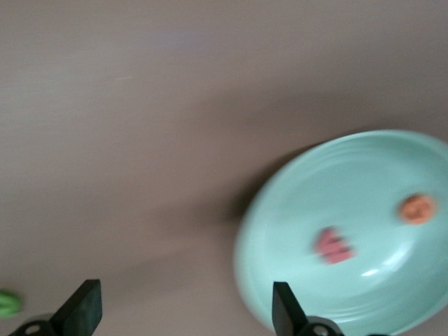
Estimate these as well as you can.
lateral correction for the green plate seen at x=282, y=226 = right
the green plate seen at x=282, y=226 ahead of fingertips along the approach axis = 3.3 in
